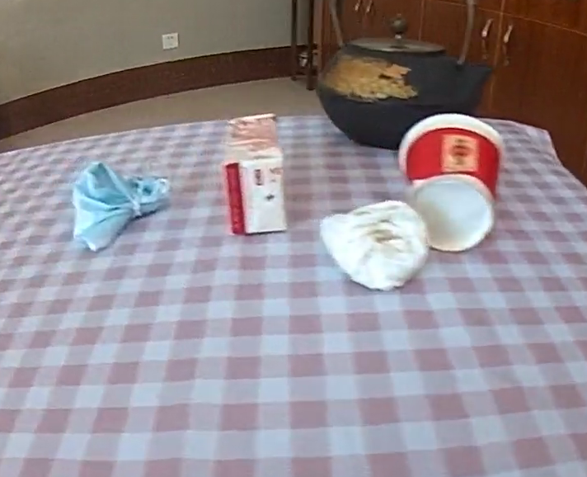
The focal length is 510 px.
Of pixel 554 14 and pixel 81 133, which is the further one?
pixel 81 133

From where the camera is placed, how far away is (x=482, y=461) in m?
0.17

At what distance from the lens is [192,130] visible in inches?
21.40

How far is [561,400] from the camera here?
19.0 centimetres

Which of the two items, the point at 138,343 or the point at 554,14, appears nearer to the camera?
the point at 138,343

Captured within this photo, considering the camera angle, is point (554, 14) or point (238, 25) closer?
point (554, 14)

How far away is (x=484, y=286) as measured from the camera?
0.878 ft

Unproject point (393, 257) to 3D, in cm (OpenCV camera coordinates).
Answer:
(5.2, 0.9, 26.0)

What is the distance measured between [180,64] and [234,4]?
1.426 feet

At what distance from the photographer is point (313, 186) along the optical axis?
1.283 ft

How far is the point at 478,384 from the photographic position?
8.01 inches

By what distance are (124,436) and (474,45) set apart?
1514mm

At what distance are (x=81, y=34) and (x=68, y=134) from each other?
0.58 metres

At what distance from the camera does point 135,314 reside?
26.2 cm

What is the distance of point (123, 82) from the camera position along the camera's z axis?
2.54 m

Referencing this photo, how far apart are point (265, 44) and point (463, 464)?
2.85 metres

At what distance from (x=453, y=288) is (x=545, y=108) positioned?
3.818 feet

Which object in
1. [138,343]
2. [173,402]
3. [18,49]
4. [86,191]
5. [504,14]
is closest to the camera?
[173,402]

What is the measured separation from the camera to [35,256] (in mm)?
331

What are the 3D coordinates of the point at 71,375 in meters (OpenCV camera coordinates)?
(-0.110, 0.061, 0.223)

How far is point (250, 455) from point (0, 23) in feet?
8.97

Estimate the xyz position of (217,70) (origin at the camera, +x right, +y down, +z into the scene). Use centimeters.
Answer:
(-43.5, -95.0, 270.4)

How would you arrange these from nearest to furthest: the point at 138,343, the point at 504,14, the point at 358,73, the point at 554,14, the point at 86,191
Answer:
1. the point at 138,343
2. the point at 86,191
3. the point at 358,73
4. the point at 554,14
5. the point at 504,14
